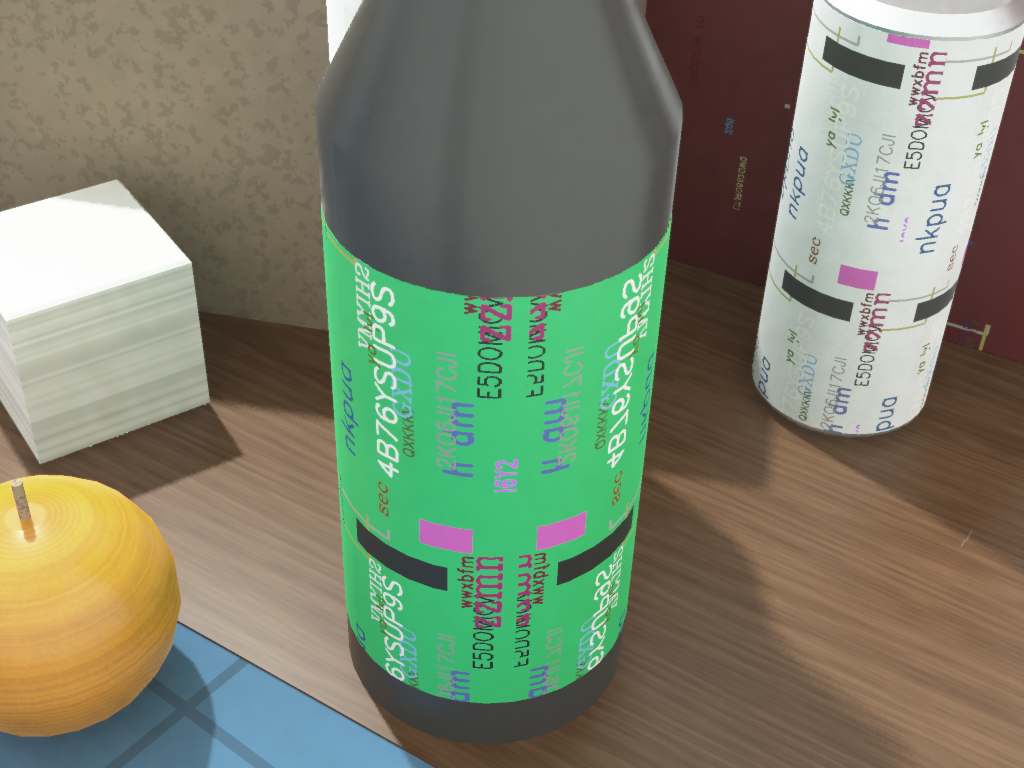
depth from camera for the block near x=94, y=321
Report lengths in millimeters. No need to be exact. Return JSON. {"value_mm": 392}
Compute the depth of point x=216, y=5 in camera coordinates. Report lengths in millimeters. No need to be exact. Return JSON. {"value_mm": 399}
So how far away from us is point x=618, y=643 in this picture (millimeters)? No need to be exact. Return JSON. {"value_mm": 349}
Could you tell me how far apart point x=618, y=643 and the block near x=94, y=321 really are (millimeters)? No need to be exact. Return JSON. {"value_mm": 167}
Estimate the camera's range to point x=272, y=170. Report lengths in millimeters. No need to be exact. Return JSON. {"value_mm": 429}
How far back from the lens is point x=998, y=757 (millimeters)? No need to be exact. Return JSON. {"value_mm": 339}
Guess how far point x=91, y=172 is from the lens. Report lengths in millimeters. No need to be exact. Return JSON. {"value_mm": 443}
